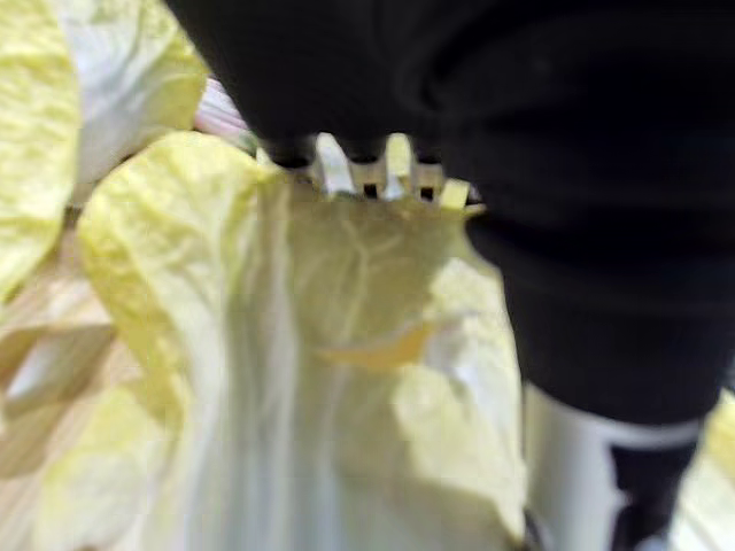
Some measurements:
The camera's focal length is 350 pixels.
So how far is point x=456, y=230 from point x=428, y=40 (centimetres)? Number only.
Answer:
11.0
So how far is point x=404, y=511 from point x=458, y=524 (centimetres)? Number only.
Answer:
1.7
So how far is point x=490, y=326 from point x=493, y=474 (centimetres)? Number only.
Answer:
5.4
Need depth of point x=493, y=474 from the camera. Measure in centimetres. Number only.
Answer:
11.5
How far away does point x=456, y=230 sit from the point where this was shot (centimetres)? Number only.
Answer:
15.8
